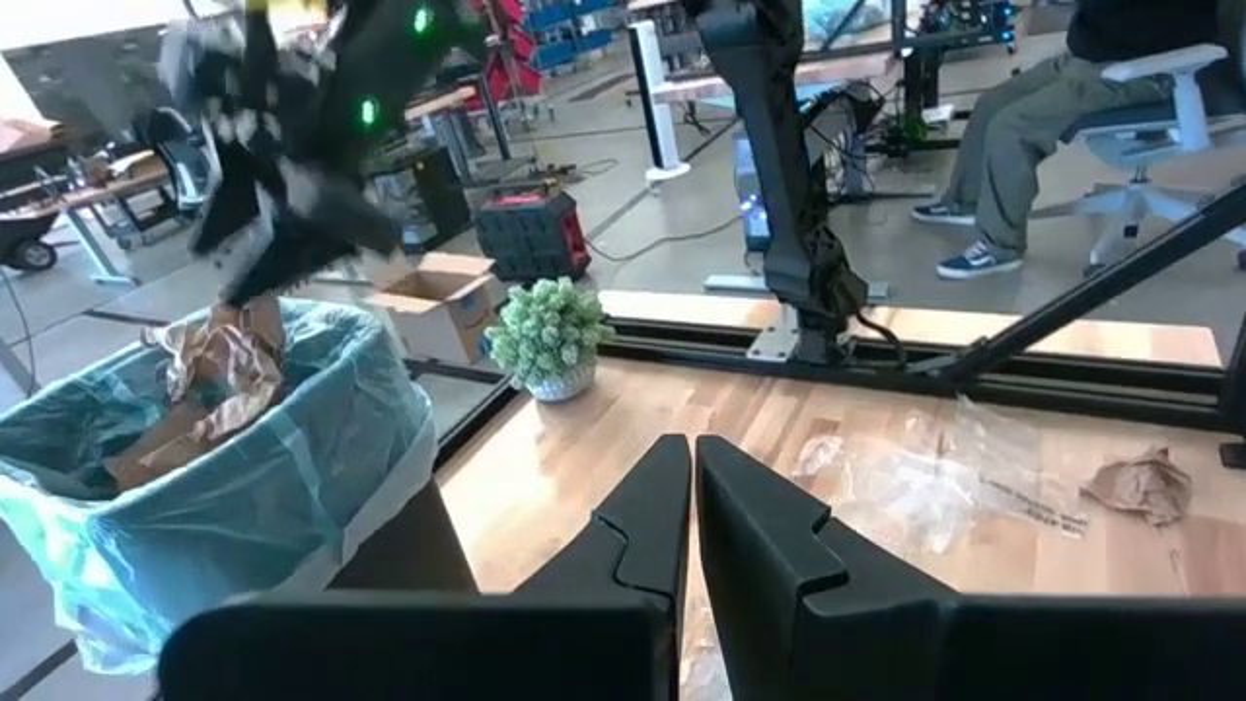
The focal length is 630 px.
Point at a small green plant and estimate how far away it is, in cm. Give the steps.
Location: (551, 330)
Opposite edges: (492, 346), (602, 314)
Apparent span = sqrt((602 - 492)^2 + (346 - 314)^2) = 115 px
Actual span ≈ 13.7 cm
Depth = focal length * actual span / apparent span = 630 * 13.7 / 115 = 75.1 cm
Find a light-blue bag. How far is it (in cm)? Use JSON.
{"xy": [254, 522], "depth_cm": 31.1}
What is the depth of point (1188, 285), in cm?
190.8
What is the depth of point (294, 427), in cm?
31.7
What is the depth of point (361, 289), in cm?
342.1
